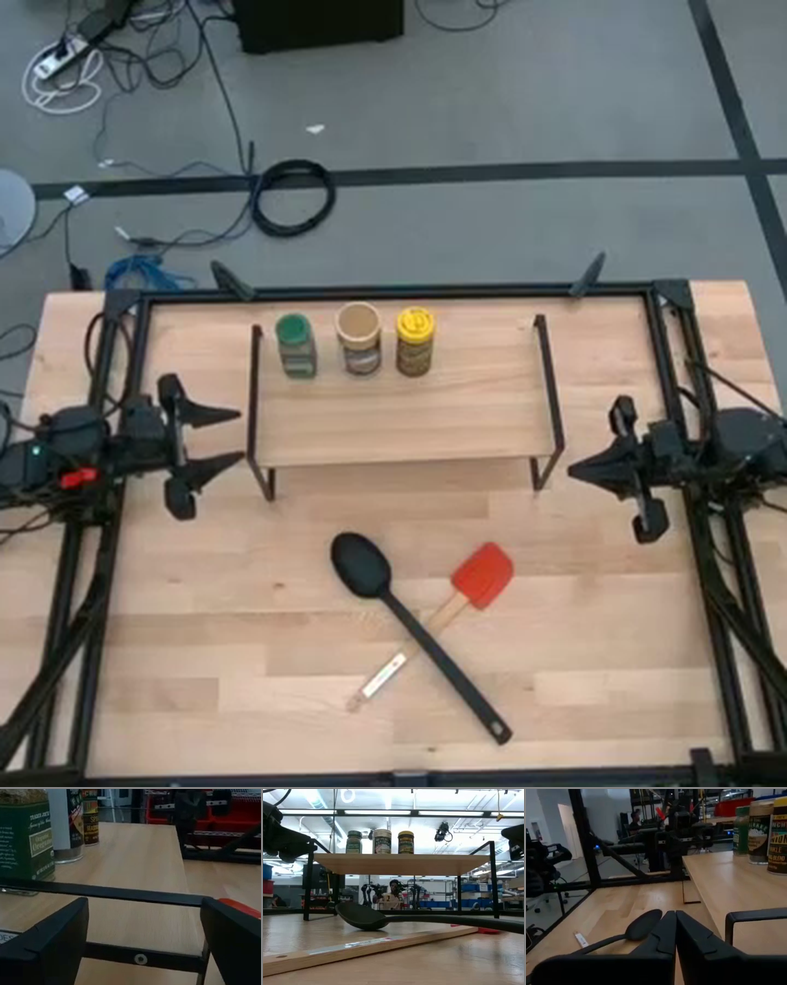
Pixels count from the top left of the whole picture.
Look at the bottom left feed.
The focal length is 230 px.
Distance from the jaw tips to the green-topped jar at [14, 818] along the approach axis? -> Approx. 67 millimeters.
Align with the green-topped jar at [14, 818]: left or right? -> Left, as far as I can tell.
